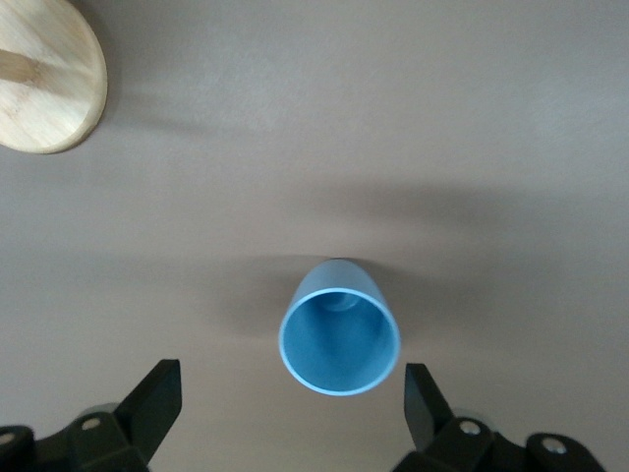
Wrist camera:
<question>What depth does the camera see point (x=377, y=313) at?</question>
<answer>31.5 centimetres</answer>
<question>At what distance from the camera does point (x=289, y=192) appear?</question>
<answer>33.0 centimetres</answer>
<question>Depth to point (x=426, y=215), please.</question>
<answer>33.1 centimetres</answer>
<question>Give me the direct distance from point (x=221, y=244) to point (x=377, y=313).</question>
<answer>15.1 centimetres</answer>
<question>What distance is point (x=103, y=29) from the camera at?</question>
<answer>30.3 centimetres</answer>
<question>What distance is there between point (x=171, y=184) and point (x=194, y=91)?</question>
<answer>8.0 centimetres</answer>
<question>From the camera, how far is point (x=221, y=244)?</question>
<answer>34.5 centimetres</answer>
